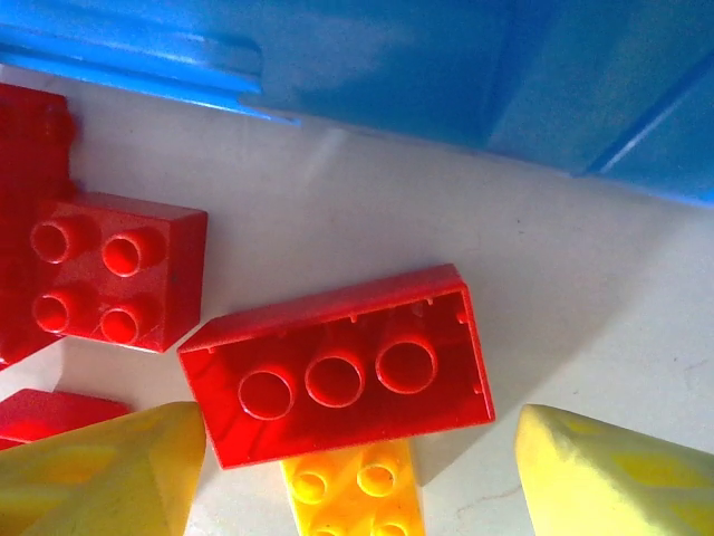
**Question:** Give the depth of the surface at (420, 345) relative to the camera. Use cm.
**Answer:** 9.1

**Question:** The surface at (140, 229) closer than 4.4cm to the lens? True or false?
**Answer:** False

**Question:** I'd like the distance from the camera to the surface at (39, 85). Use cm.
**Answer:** 10.8

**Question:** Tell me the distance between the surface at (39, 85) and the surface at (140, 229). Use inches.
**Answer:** 2.0

